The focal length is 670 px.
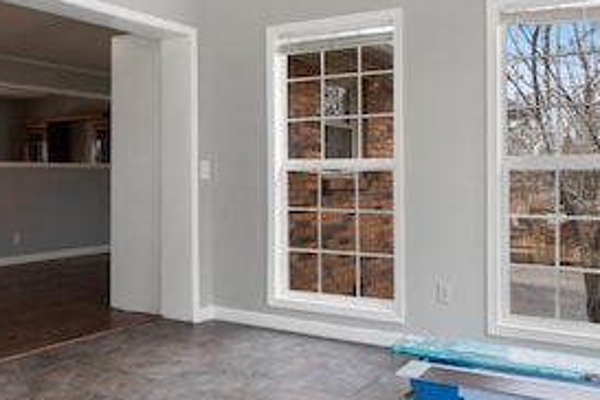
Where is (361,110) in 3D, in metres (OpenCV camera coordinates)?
(0.40, -0.58, 4.37)

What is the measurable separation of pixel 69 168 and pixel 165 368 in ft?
18.7

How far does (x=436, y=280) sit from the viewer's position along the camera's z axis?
398cm

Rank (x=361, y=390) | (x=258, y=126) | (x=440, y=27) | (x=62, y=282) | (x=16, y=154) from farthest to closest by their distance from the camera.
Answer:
(x=16, y=154), (x=62, y=282), (x=258, y=126), (x=440, y=27), (x=361, y=390)

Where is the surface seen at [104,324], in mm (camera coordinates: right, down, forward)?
(-1412, 896, 4770)

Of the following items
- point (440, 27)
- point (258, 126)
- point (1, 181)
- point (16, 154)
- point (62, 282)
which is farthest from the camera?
point (16, 154)

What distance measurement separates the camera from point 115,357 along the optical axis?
12.8 ft

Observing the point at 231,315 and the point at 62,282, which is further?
the point at 62,282

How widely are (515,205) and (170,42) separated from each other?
2676 millimetres

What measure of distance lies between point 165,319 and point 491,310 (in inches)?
92.9

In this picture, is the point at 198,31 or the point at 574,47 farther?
the point at 198,31

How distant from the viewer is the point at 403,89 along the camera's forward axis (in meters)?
4.06

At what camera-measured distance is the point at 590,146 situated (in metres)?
3.62

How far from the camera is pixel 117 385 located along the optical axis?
11.1 feet

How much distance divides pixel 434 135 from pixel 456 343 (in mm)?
1335

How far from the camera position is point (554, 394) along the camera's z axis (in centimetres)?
259

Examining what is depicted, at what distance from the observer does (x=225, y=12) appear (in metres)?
4.81

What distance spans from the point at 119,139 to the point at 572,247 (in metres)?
3.38

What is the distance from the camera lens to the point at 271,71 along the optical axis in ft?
15.1

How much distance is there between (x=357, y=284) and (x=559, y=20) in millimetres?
2000

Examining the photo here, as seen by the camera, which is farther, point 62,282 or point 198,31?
point 62,282

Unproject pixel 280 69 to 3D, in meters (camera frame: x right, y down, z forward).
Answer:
(-0.14, -0.91, 4.66)

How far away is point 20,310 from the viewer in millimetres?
5258
